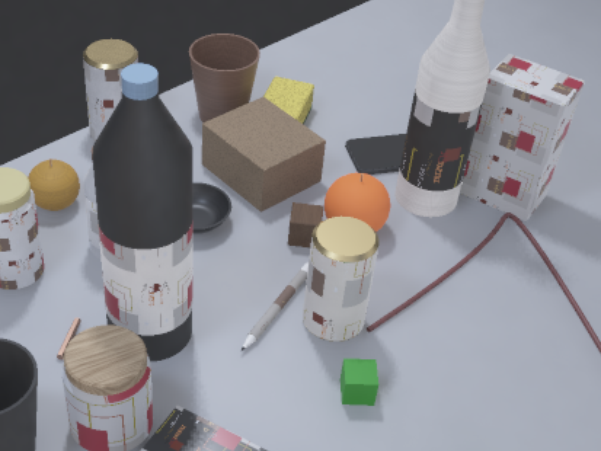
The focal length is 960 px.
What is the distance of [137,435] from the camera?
86.4 centimetres

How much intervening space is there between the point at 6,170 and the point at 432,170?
47.7 cm

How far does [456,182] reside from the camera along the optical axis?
1.143 meters

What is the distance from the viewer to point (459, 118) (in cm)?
107.3

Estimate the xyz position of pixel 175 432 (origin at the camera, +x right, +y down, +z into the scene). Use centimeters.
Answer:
(-11.6, 19.3, 87.8)

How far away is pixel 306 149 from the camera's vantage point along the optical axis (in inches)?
44.97

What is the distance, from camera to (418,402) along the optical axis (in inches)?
37.39

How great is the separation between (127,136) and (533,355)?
0.488 m

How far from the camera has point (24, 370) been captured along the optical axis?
836 mm

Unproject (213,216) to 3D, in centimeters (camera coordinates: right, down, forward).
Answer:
(-10.3, -1.1, 113.0)

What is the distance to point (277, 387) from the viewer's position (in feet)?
3.111

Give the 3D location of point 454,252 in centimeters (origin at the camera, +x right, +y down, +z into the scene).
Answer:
(17.8, 3.2, 112.1)

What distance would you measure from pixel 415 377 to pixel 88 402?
0.339 m

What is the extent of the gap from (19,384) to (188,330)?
0.618ft

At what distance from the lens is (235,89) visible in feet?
4.007

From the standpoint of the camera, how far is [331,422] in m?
0.921
